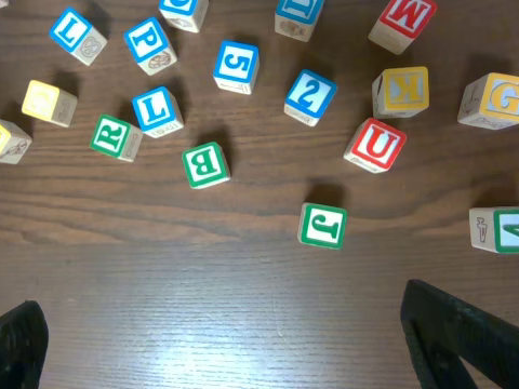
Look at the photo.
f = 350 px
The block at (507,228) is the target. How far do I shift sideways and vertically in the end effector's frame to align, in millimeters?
right: 204 mm, then down: 51 mm

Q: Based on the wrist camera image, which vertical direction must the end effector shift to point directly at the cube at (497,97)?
up

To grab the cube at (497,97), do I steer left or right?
right

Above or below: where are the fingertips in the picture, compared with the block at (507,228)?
below

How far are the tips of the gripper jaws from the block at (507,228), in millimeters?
251 mm

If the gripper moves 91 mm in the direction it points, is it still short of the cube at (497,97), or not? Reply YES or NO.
YES

